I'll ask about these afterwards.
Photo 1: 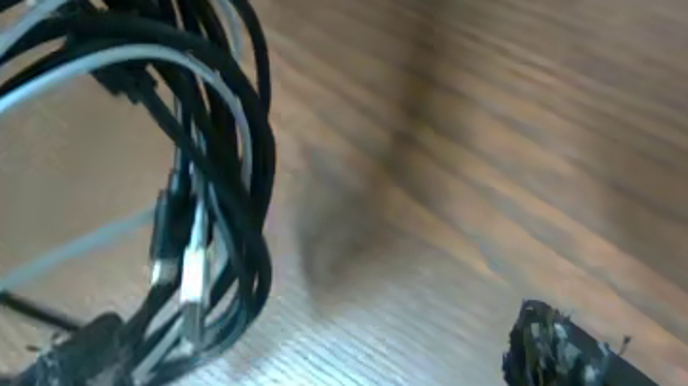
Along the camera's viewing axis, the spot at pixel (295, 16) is 29.7 cm out.
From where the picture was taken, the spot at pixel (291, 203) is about 28.0 cm away.
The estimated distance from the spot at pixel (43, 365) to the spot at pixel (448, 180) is 20.4 cm.
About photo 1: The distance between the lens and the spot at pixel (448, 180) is 26.1 cm.
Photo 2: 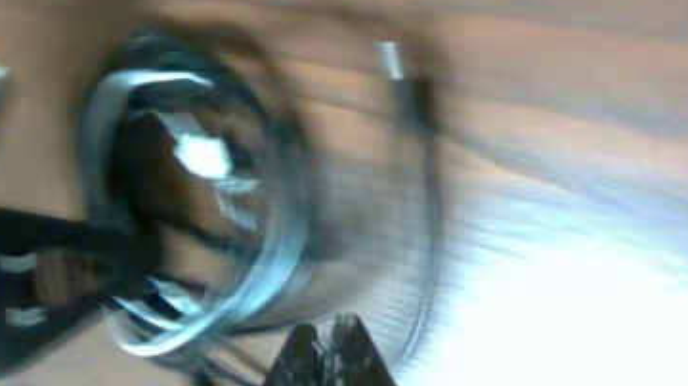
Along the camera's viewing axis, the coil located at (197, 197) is 27.7 cm out.
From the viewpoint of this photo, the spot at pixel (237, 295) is 26.5 cm away.
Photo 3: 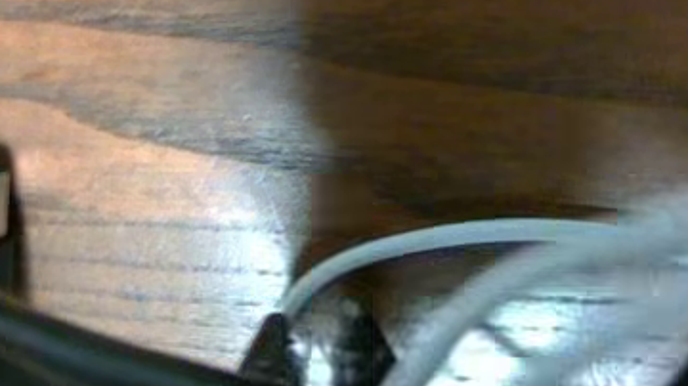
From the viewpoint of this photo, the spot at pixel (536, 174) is 8.4 cm away.
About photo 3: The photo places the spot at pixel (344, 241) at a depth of 9.6 cm.
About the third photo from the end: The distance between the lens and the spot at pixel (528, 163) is 25.3 cm.
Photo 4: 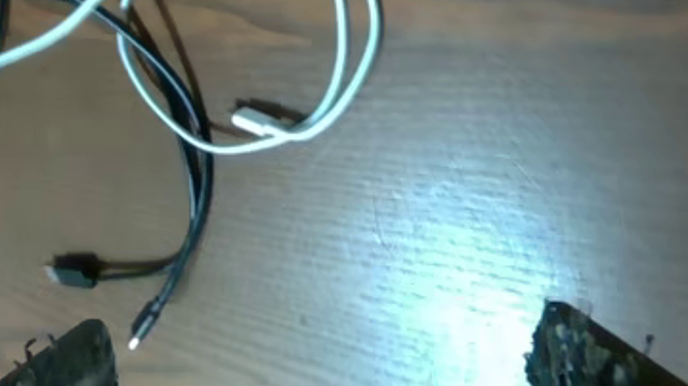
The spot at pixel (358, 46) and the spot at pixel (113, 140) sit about 14.6 cm from each other.
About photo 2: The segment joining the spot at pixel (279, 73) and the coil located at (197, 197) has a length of 7.5 cm.
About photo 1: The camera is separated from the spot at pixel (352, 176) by 27.4 cm.
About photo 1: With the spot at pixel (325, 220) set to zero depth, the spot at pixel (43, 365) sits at -19.9 cm.
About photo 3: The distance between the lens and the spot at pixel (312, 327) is 10.3 cm.
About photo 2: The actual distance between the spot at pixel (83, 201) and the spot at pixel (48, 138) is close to 5.2 cm.
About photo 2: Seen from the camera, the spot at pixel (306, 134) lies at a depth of 23.5 cm.
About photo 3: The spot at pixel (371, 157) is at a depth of 8.9 cm.
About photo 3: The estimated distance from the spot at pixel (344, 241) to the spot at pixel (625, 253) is 3.9 cm.
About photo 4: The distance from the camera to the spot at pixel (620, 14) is 19.7 cm.
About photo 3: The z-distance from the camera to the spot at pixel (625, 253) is 8.6 cm.
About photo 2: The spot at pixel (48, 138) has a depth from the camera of 34.8 cm.
